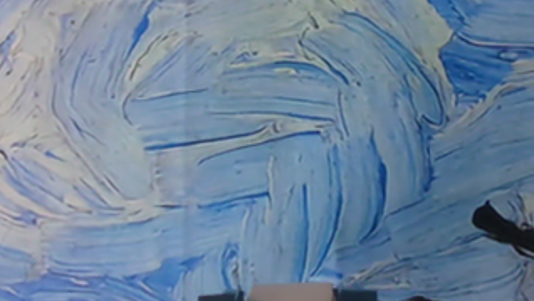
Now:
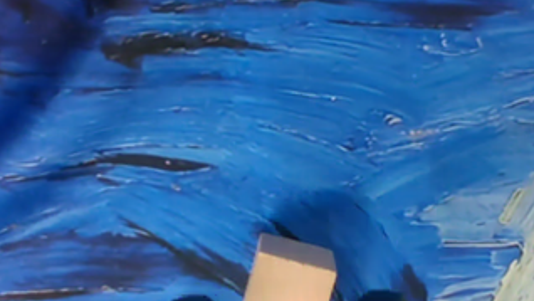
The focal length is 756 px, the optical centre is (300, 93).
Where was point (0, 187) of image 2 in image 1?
out of view
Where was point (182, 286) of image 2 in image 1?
out of view
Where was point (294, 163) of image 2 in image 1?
out of view
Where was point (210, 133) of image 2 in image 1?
out of view
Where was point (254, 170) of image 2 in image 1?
out of view
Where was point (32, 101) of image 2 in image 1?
out of view
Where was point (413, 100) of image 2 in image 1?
out of view
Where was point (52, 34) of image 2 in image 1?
out of view
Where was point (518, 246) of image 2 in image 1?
out of view
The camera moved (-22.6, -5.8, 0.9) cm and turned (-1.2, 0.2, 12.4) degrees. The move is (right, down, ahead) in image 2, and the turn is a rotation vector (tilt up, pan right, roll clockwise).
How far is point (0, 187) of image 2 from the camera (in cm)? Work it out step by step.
Match in image 1: out of view, so can't triangulate
Estimated depth ≈ 30.4 cm
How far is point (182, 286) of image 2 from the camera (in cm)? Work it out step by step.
Match in image 1: out of view, so can't triangulate
Estimated depth ≈ 30.6 cm
